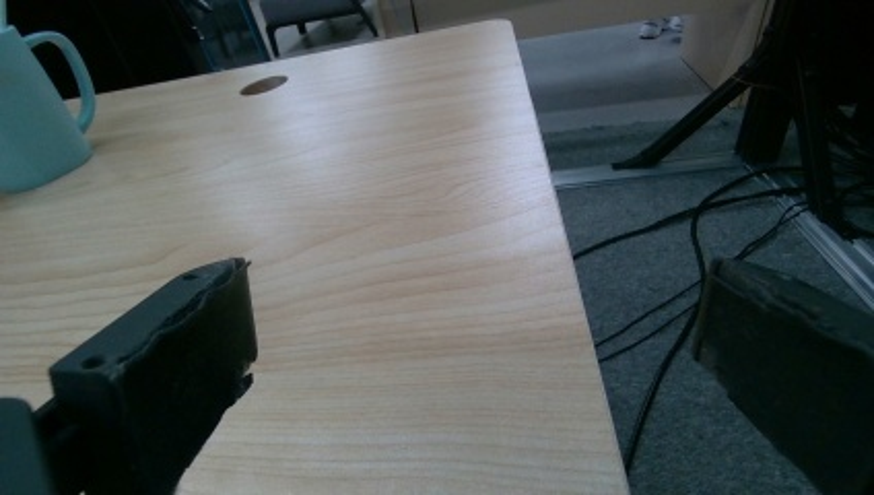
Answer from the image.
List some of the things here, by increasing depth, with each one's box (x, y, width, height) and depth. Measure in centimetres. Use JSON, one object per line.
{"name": "light blue mug", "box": [0, 27, 95, 165], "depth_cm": 34.0}
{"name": "black cable", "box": [623, 167, 175, 305], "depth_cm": 78.7}

